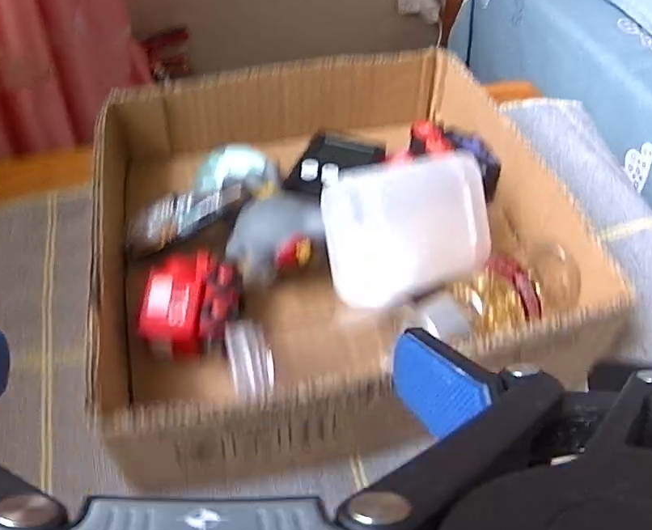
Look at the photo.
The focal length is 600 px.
Say which is nearer to the lens: the surface at (459, 138) or the surface at (458, 298).
the surface at (458, 298)
Does the surface at (417, 27) sit beyond the 3000 millimetres mark from the camera?
no
What's the z-distance of the surface at (74, 58) from the camera? Measure in mm. No need to be exact. Spell it out.
five hundred eighty-two millimetres
The surface at (315, 200) and the surface at (40, 75): which is further from the camera?
the surface at (40, 75)
Depth of the surface at (372, 231) from the viewer? Measure in mm. No need to be exact. Spell it out.
two hundred ninety-one millimetres
What's the straight distance from the surface at (458, 298) over to the surface at (459, 138)? Measure in mm. No need to be exact. Spell it out.
one hundred thirty millimetres
Please estimate how far the surface at (40, 75) lies from the surface at (372, 231). Measure in mm. No need to be exact. Spell it out.
three hundred eighty-seven millimetres
